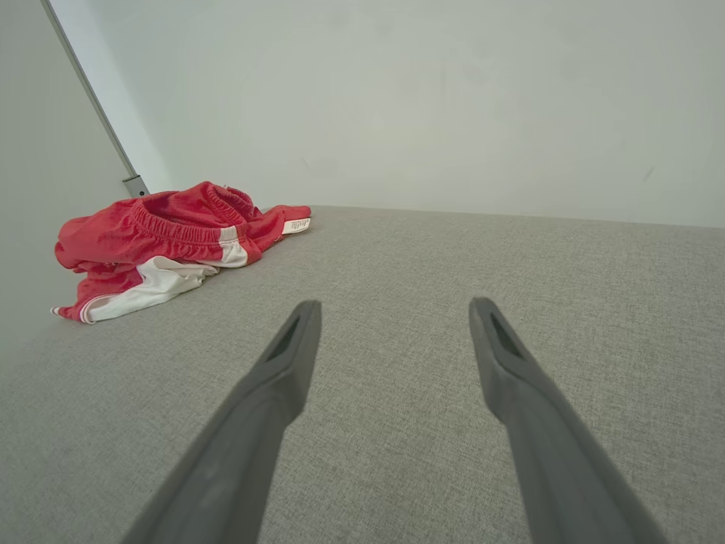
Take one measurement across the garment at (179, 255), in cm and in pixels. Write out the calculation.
Real size ≈ 10.9 cm
Opposite edges: (159, 192), (191, 290)
Size in the image = √((191 - 159)² + (290 - 192)²) = 103 px
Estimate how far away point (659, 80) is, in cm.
40.0
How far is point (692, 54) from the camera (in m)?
0.375
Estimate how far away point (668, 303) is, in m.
0.227
